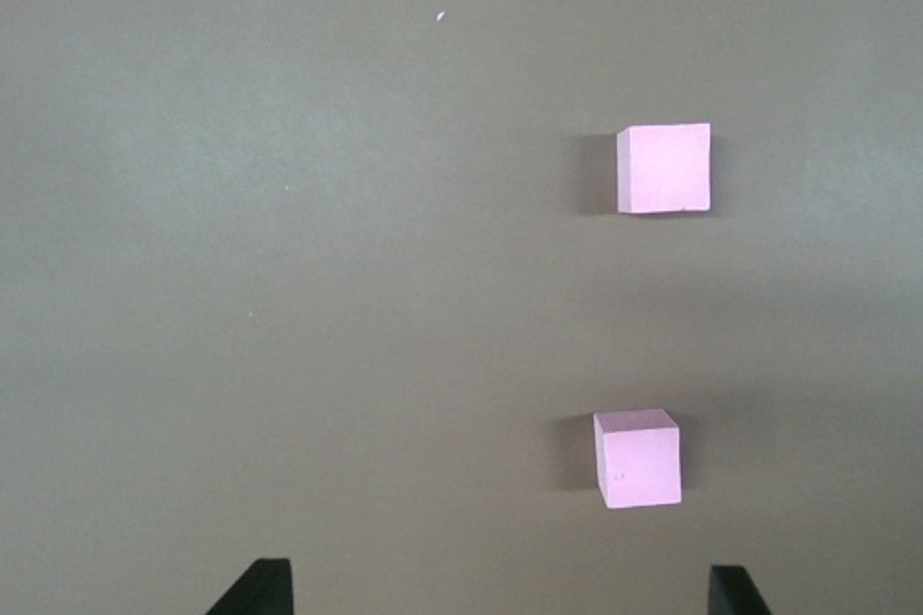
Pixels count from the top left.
Would a ruler show the pink block @ (639,473) as wider than 5 cm? Yes or no?
Answer: Yes
Please report the distance between the lens and the pink block @ (639,473). [centimeters] A rough figure will do. Use a full sentence.
Answer: The pink block @ (639,473) has a depth from the camera of 56 cm.
